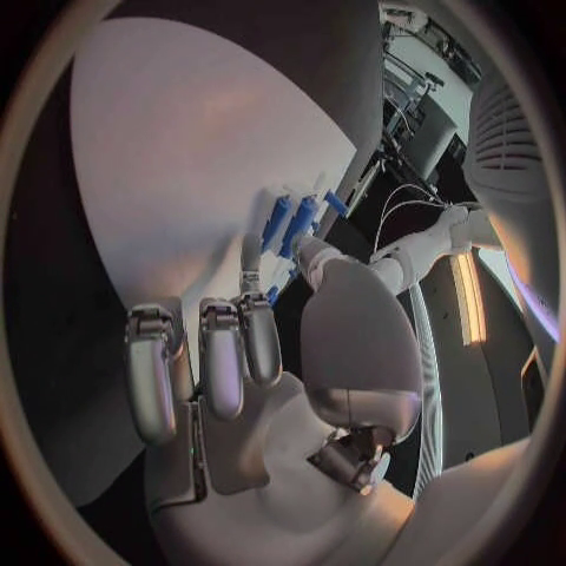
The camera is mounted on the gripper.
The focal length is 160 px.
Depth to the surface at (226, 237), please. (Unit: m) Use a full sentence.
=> The camera is separated from the surface at (226, 237) by 0.118 metres.
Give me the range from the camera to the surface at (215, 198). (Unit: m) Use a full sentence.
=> The z-distance from the camera to the surface at (215, 198) is 0.085 metres.
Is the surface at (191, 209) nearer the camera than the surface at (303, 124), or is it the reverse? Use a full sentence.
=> Weighing the surface at (191, 209) against the surface at (303, 124) for camera distance, the nearer is the surface at (191, 209).
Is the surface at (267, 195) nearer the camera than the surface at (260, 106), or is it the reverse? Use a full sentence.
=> Comparing the surface at (267, 195) with the surface at (260, 106), the nearer to the camera is the surface at (260, 106).
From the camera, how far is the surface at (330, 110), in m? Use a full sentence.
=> The estimated depth of the surface at (330, 110) from the camera is 0.117 metres.
